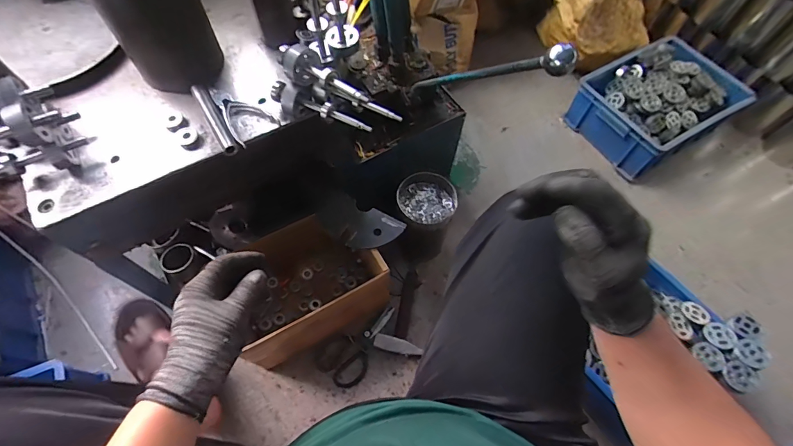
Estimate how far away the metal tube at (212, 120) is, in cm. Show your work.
Endpoints: (194, 85), (233, 154)
Physical span ≈ 12.0 cm
Apparent span = √((233 - 194)² + (154 - 85)²) = 79 px
Focal length ≈ 400 px
Distance from the camera = focal length · physical span / apparent span = 400 · 12.0 / 79 = 60.8 cm
